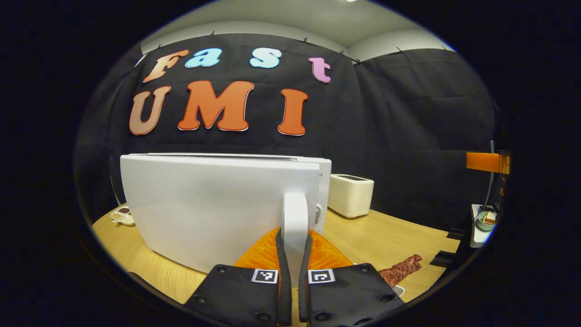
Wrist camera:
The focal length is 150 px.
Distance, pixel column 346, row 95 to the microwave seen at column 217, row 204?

104.1 cm

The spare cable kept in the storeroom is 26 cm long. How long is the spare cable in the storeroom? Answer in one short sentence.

The spare cable is 26 cm long.

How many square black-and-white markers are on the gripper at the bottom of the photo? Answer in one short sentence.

There are two markers on the gripper.

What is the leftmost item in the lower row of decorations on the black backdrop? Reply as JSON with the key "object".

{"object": "letter U"}

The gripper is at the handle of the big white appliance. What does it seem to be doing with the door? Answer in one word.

Opening

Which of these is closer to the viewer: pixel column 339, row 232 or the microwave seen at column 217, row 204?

the microwave seen at column 217, row 204

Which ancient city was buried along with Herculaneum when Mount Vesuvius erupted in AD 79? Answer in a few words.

Pompeii

